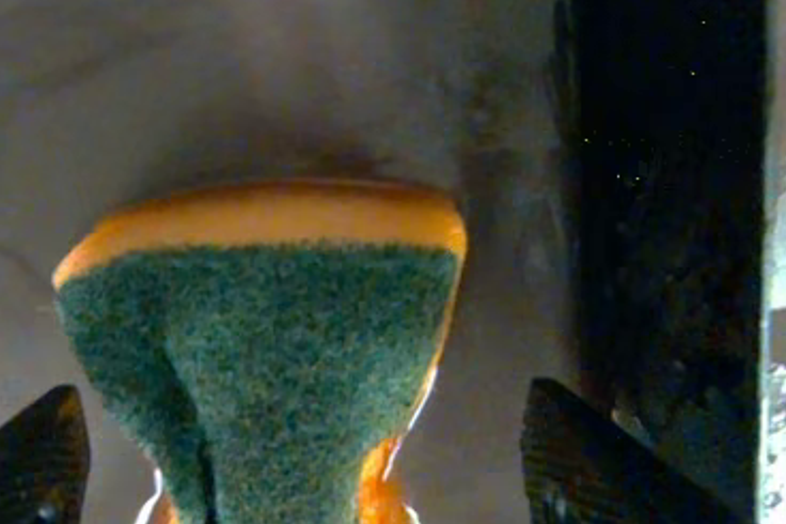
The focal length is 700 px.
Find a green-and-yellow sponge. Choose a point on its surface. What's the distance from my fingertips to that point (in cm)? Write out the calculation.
Where the fingertips would meet: at (304, 420), depth ≈ 9.5 cm
Green-and-yellow sponge: at (263, 347), depth ≈ 9.7 cm
Forward = object depth - fingertip depth = 9.7 - 9.5 = 0.2 cm
Right of the fingertips ≈ -0.6 cm
Down from the fingertips ≈ -1.0 cm
Distance = √(forward² + right² + down²) = √(0.2² + (-0.6)² + (-1.0)²) = 1.2 cm
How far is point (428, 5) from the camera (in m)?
0.105
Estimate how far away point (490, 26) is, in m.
0.105
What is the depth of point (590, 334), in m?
0.110
